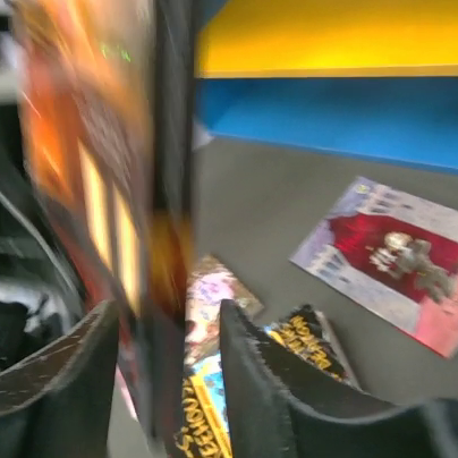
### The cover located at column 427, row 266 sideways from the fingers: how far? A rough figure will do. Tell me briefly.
24 centimeters right or so.

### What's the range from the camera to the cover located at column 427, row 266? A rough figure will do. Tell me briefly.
42 centimeters.

